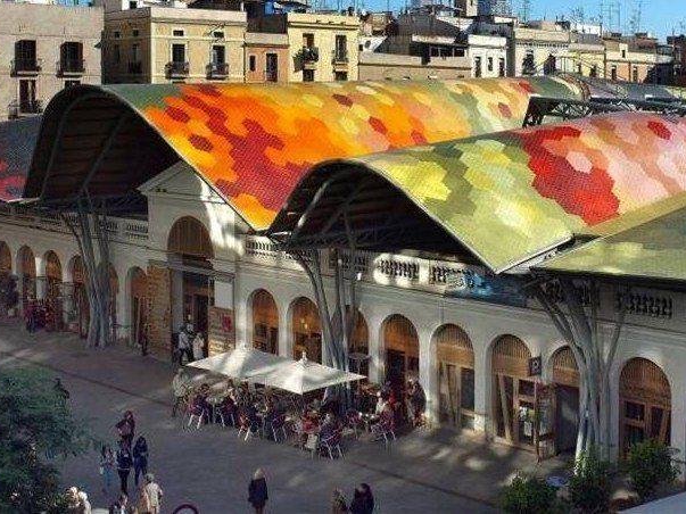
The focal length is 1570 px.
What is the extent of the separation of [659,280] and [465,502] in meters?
7.41

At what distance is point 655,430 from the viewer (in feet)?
125

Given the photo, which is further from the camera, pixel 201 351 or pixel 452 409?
pixel 201 351

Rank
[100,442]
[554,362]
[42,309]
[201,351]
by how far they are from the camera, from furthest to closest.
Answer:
[42,309]
[201,351]
[554,362]
[100,442]

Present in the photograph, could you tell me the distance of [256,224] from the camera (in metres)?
47.7

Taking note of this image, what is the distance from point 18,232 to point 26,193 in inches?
386

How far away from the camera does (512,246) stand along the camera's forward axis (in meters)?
38.2

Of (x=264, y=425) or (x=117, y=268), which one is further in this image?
(x=117, y=268)

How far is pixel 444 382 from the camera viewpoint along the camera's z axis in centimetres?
4445

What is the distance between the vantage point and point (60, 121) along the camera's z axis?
56.4 metres

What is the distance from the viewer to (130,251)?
6039 cm

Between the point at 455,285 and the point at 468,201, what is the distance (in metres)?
4.27

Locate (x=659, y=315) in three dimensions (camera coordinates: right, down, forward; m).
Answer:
(7.54, 1.40, 37.20)

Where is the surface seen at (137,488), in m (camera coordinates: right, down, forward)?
(-5.18, 5.83, 39.83)

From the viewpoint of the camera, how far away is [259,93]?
56.4 m

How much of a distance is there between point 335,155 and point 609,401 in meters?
18.2

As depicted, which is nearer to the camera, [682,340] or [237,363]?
[682,340]

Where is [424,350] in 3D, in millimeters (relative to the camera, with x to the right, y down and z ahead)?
(2334, 2675, 44722)

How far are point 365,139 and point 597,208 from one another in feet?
55.8

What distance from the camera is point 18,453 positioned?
30.0m

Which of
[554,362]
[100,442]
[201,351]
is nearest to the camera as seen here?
[100,442]

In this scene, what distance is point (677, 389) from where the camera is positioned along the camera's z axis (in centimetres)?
3702

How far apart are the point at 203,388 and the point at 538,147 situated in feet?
42.2
